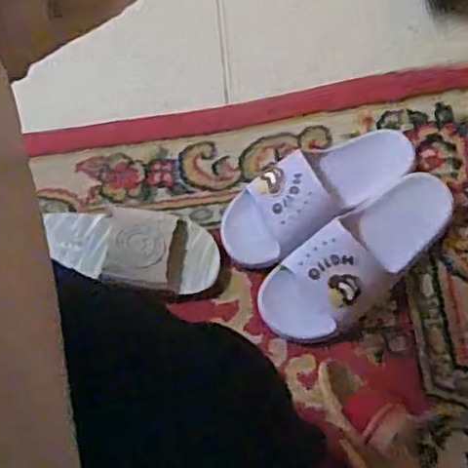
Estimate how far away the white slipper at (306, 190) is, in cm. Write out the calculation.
Edges: (225, 249), (400, 131)
Real size across the view ~ 26.0 cm
Size in the image = sqrt((400 - 225)**2 + (249 - 131)**2) = 211 px
Focal length ~ 640 px
Distance = focal length * real size / size in the image = 640 * 26.0 / 211 = 78.9 cm
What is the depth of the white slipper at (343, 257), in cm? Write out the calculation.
Edges: (270, 329), (447, 185)
Real size across the view ~ 26.6 cm
Size in the image = sqrt((447 - 270)**2 + (329 - 185)**2) = 228 px
Distance = focal length * real size / size in the image = 640 * 26.6 / 228 = 74.7 cm
